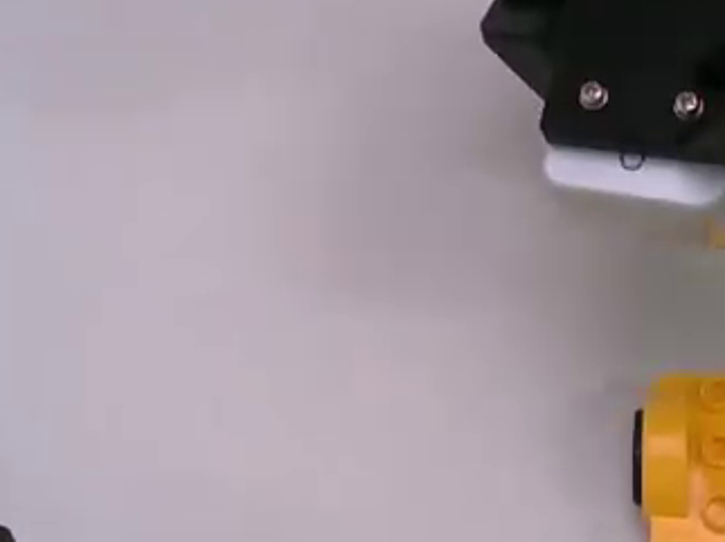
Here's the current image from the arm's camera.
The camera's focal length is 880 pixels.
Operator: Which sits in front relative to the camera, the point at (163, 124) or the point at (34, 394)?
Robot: The point at (34, 394)
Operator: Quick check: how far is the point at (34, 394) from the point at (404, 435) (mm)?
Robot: 145 mm
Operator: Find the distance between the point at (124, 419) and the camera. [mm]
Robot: 318 mm
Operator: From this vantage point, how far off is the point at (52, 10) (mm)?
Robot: 467 mm
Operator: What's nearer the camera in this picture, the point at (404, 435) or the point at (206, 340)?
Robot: The point at (404, 435)
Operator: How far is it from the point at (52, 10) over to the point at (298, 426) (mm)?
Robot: 289 mm
